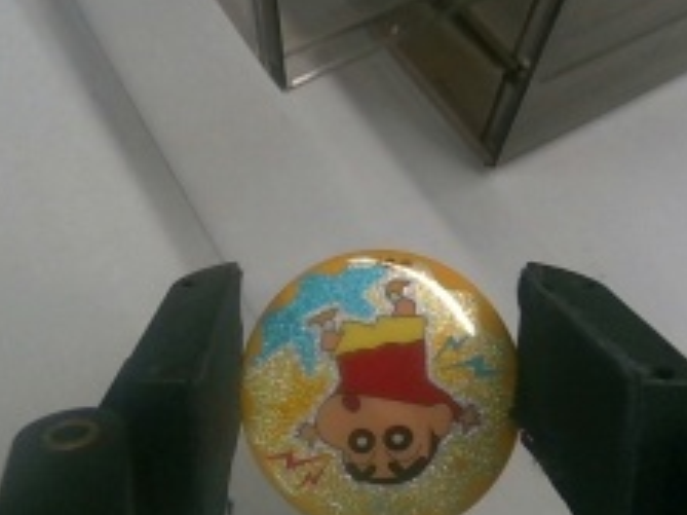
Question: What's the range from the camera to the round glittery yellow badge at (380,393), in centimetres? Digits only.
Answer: 8.4

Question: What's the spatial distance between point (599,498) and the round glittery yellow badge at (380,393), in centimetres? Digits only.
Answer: 2.8

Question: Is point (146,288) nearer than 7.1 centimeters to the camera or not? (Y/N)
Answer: N.

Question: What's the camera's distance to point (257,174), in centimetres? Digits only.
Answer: 19.6

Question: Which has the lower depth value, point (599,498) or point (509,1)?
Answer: point (599,498)

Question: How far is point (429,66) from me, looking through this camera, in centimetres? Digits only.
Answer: 20.2

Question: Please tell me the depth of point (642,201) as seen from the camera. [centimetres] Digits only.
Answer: 19.6

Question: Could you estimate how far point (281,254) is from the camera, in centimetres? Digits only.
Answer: 18.4

